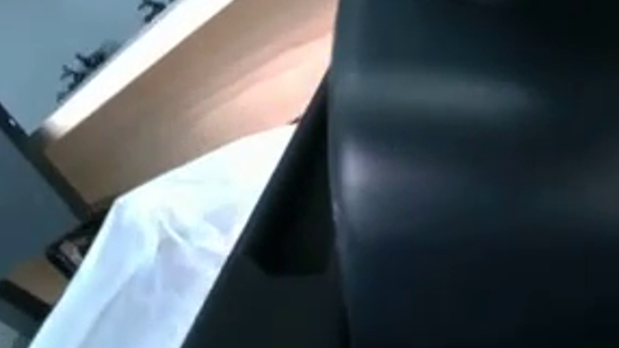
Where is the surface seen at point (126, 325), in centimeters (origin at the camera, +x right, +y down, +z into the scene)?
(-10.0, 8.4, 44.7)

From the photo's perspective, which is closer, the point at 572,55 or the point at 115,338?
the point at 572,55

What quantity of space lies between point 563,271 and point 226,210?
398mm

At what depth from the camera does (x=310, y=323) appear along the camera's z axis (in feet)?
0.26

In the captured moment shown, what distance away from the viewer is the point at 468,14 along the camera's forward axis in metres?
0.06

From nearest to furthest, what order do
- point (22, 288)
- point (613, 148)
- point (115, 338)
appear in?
1. point (613, 148)
2. point (115, 338)
3. point (22, 288)

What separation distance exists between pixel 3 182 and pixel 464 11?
641 millimetres

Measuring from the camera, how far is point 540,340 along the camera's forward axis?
0.06 m

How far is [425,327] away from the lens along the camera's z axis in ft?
0.21

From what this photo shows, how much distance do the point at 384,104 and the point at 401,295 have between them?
0.056 feet

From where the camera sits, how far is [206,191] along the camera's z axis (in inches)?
17.41

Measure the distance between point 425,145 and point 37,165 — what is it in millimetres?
604

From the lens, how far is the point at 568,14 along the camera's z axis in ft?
0.18

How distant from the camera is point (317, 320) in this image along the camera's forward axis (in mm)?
79

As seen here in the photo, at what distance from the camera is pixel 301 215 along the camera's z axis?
0.09 meters

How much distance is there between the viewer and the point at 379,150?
57mm

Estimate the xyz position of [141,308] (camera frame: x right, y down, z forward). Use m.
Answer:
(-0.093, 0.076, 0.453)

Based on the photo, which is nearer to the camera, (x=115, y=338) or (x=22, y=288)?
(x=115, y=338)

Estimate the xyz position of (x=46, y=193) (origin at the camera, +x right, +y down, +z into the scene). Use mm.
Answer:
(-204, 13, 628)

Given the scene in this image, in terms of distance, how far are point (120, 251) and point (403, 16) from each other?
15.71 inches

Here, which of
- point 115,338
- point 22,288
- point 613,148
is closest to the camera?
point 613,148
